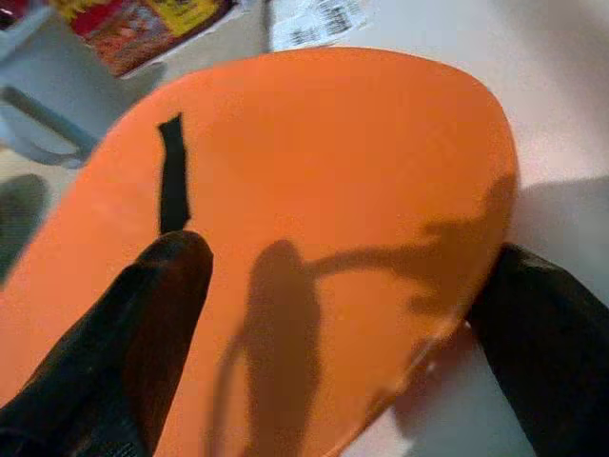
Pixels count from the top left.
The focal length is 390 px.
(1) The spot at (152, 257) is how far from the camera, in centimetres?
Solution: Maybe 7.9 centimetres.
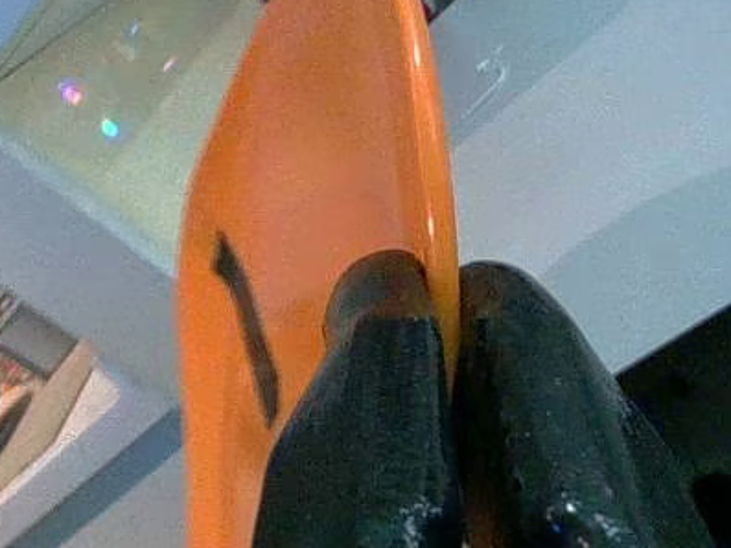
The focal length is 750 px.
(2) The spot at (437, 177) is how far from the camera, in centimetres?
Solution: Maybe 8.9 centimetres.
